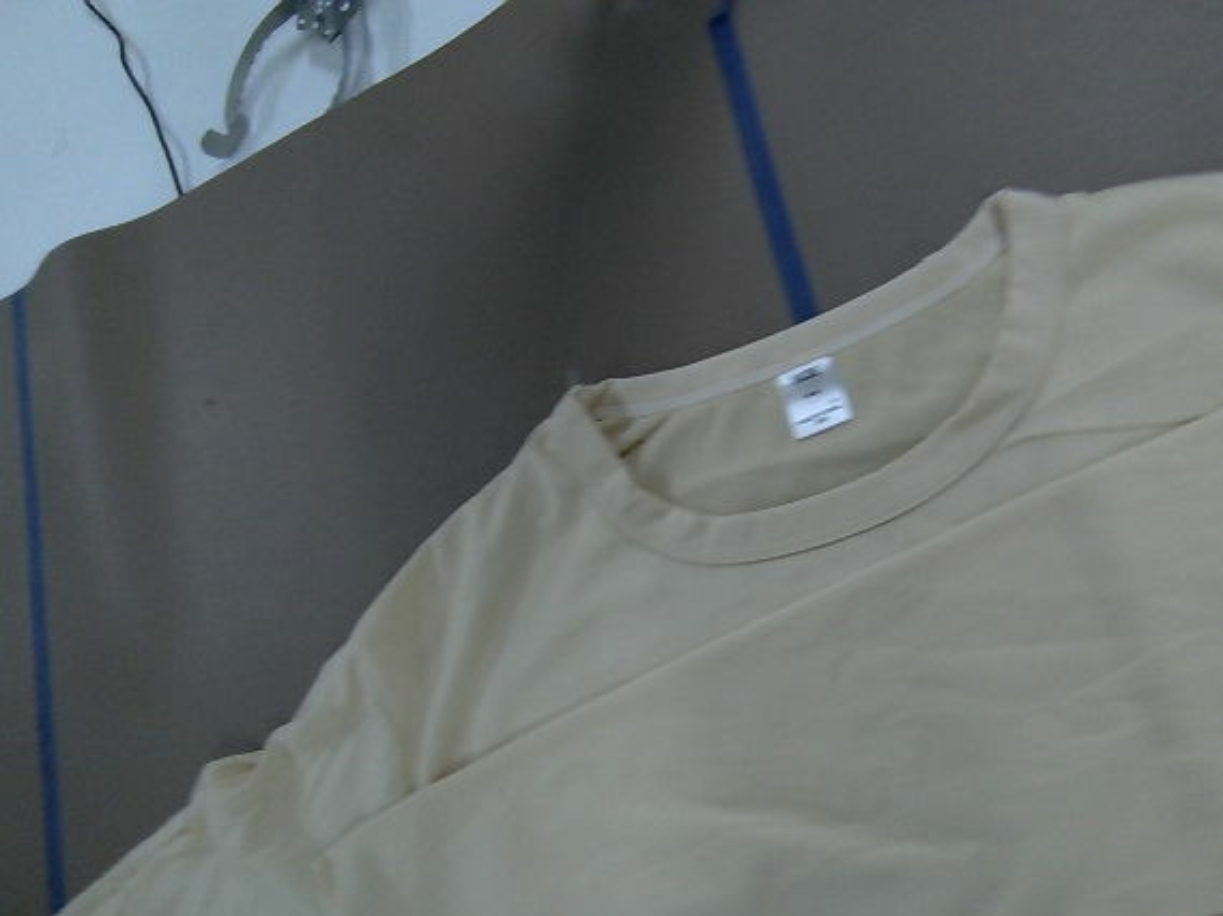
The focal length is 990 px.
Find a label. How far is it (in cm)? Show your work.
Position in the image: (813, 396)
Edge pixels: (800, 368), (824, 428)
Size in the image = √((824 - 800)² + (428 - 368)²) = 65 px
True size ≈ 2.4 cm
Distance = focal length × true size / size in the image = 990 × 2.4 / 65 = 36.6 cm
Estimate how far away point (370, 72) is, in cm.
60.2
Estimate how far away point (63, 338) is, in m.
0.514
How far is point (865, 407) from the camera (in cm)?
35.0
